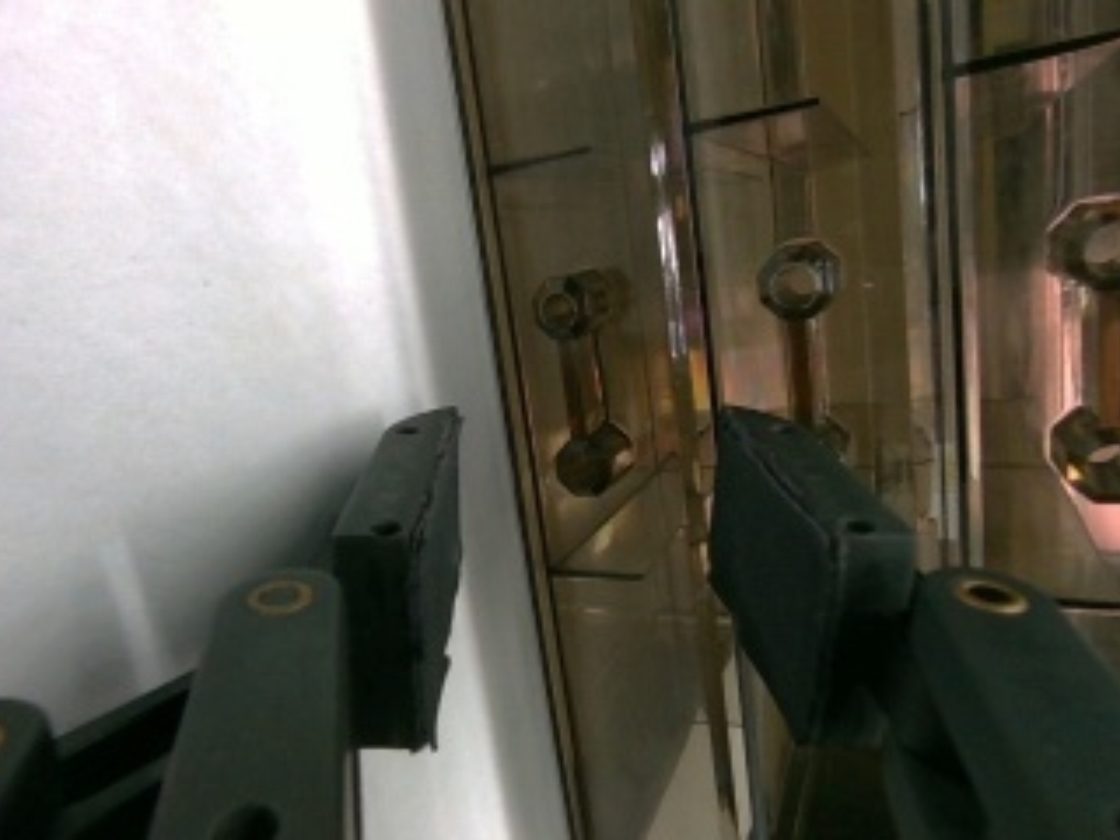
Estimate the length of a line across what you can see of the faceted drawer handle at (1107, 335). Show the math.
Actual size ≈ 3.5 cm
Edges: (1107, 197), (1107, 502)
Size in pixels = 502 - 197 = 305 px
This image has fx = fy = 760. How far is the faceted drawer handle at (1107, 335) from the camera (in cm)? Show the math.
Distance from the camera = focal length · actual size / size in pixels = 760 · 3.5 / 305 = 8.7 cm
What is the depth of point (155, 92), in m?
0.076
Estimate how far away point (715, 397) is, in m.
0.115
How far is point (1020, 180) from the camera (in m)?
0.092
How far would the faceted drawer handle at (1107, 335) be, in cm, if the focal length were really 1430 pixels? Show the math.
Distance from the camera = focal length · actual size / size in pixels = 1430 · 3.5 / 305 = 16.4 cm
